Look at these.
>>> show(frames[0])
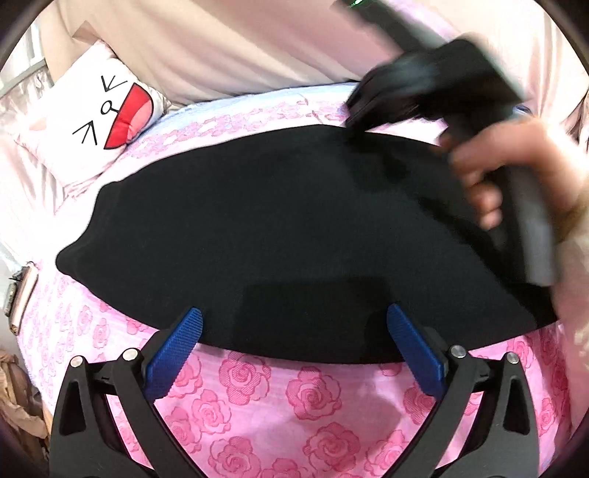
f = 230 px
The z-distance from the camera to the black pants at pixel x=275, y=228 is 6.6 in.
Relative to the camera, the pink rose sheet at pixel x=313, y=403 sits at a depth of 4.0 in.
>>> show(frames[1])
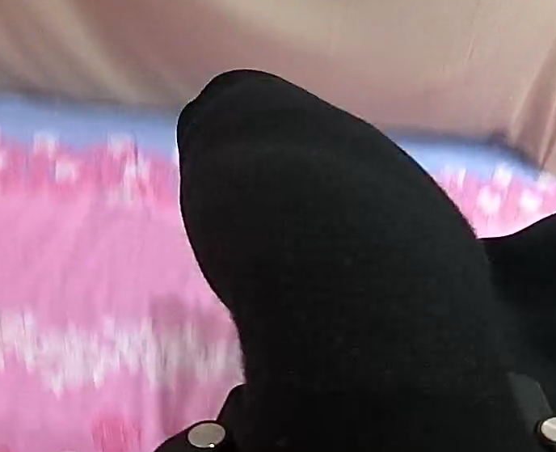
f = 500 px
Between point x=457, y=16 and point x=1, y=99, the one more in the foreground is point x=457, y=16.
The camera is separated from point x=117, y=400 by 13.8 in.
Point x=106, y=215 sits 20.5 in from the camera.
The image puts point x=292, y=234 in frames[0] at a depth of 6.4 in.
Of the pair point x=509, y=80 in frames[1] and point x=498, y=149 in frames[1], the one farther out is point x=498, y=149 in frames[1].
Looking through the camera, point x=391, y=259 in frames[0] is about 5.4 in away.
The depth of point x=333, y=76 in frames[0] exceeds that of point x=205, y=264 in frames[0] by 8.9 in.
